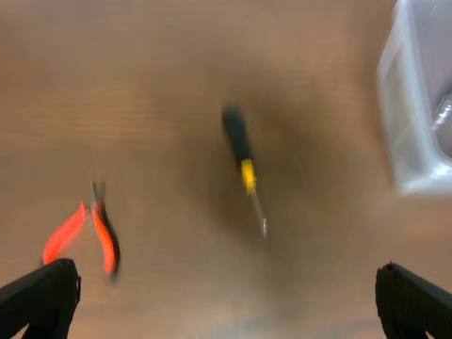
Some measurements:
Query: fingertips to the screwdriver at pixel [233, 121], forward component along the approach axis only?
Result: 28.7 cm.
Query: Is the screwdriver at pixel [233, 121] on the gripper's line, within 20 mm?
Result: Nope.
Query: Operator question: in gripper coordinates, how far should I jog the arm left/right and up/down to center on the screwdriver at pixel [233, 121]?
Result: Right: 0.5 cm, then down: 3.8 cm.
